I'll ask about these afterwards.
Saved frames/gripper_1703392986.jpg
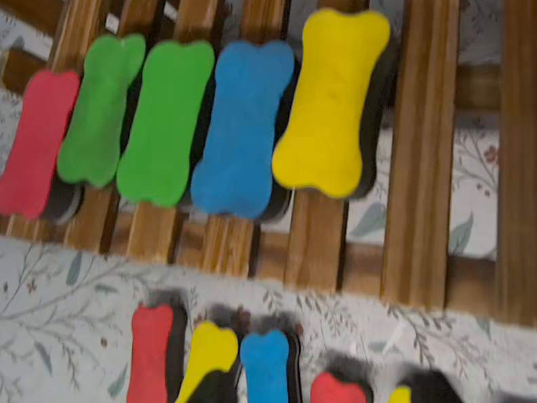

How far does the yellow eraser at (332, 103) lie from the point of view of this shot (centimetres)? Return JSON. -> {"value_cm": 17.4}
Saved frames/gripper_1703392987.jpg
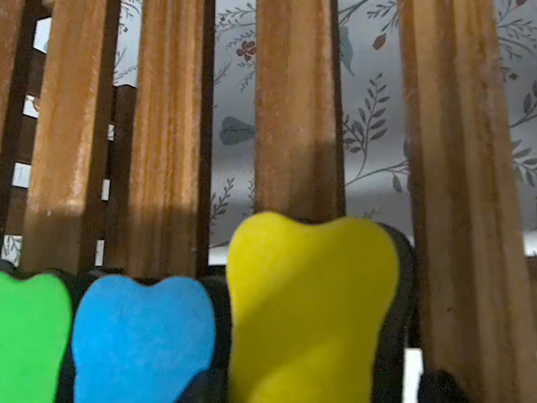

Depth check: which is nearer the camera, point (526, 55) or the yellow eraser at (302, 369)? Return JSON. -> {"value": "yellow eraser at (302, 369)"}
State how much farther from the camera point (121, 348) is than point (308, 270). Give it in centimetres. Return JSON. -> {"value_cm": 2.1}
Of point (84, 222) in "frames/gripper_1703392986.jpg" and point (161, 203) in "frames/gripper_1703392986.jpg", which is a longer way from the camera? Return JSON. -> {"value": "point (84, 222) in \"frames/gripper_1703392986.jpg\""}
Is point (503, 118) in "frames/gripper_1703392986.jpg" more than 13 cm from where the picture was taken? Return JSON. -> {"value": true}
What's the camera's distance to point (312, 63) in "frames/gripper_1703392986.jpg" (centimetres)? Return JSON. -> {"value_cm": 18.1}
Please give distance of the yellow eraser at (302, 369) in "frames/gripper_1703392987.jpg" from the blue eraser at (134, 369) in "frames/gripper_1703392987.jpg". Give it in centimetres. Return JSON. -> {"value_cm": 4.2}
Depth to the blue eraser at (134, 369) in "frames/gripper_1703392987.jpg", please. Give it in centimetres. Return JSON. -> {"value_cm": 11.3}
